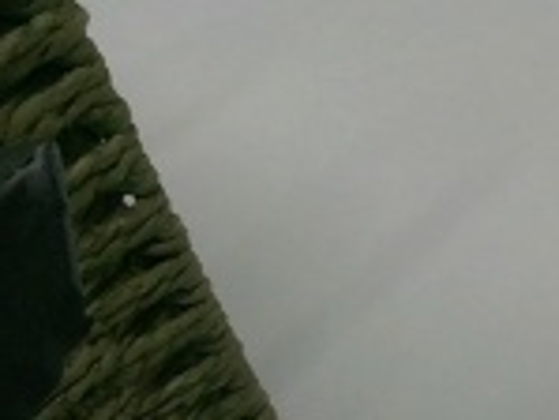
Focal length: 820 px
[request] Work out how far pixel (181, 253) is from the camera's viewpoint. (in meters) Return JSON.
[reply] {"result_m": 0.144}
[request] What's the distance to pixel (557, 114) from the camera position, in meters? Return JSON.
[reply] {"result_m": 0.244}
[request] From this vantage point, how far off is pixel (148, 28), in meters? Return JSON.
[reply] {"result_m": 0.368}
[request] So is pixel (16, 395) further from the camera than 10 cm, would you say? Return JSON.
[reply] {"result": false}
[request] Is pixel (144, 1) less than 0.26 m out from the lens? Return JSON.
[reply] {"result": false}
